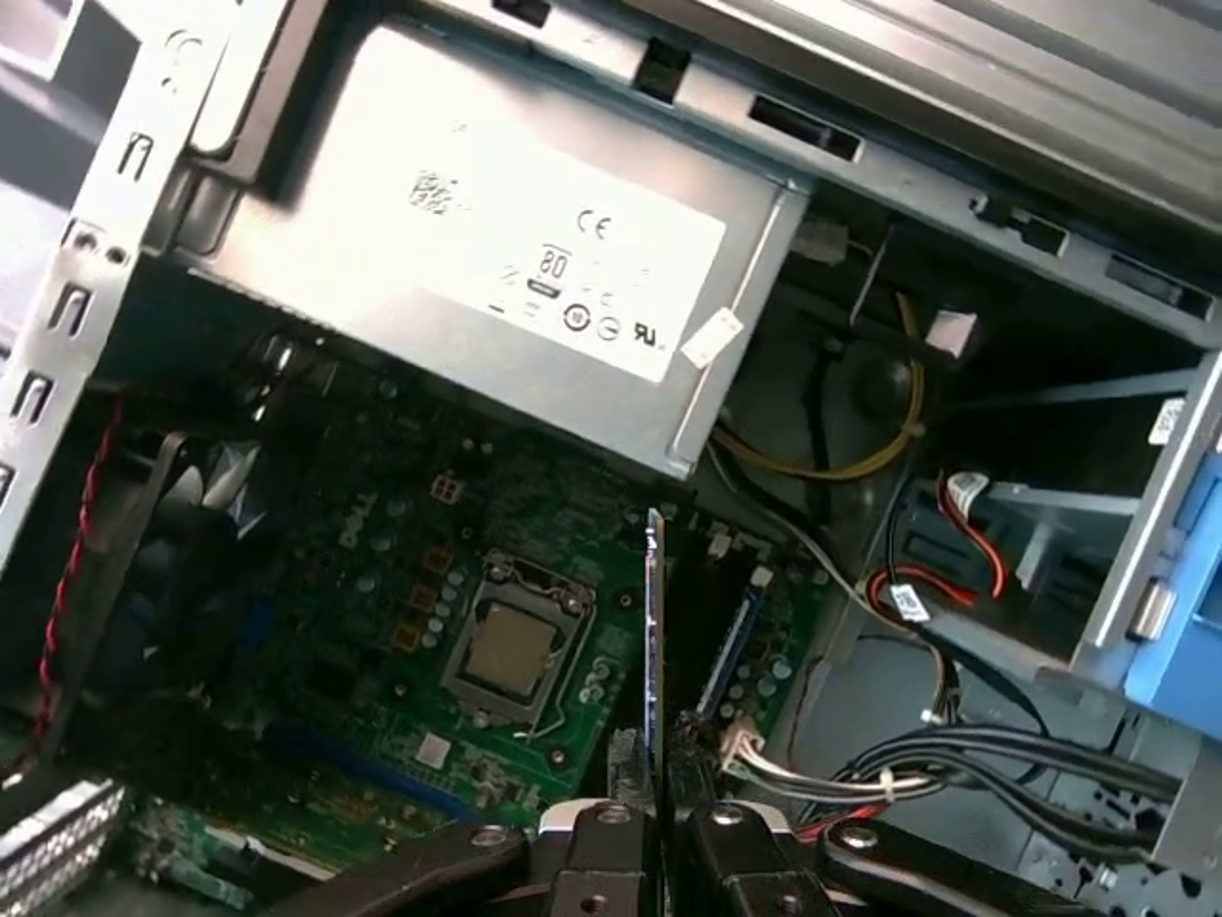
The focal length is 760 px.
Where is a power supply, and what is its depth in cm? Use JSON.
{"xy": [361, 174], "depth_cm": 18.4}
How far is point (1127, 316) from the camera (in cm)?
18.2
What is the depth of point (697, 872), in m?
0.102
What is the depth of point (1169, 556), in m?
0.184
